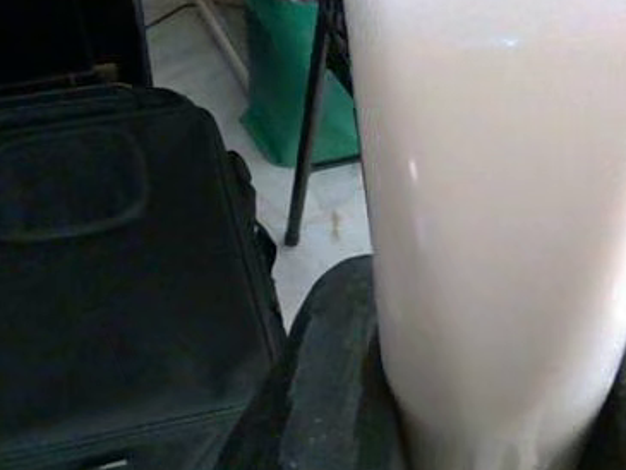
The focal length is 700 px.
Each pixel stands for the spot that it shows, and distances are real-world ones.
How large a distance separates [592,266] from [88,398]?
58.9cm

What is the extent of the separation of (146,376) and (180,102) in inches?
16.35

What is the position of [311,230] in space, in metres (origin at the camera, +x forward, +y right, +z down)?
(1.058, 0.002, -0.007)

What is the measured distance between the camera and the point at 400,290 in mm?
57

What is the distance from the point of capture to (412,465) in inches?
2.70

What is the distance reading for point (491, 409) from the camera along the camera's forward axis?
0.191 ft

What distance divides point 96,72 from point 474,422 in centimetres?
103.3

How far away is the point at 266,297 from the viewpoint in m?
0.68

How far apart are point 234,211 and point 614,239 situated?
726mm

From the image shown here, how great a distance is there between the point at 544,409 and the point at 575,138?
23 millimetres

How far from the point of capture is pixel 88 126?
868 millimetres

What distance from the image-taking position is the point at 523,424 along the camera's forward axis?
5.9 centimetres

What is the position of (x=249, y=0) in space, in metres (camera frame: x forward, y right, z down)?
(1.058, -0.088, -0.343)

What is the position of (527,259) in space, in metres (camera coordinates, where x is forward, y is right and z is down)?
(0.052, 0.017, 0.002)

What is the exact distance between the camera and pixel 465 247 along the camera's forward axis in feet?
0.17

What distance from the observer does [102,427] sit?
0.57 m

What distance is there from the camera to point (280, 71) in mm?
1050

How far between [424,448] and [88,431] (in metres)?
0.56
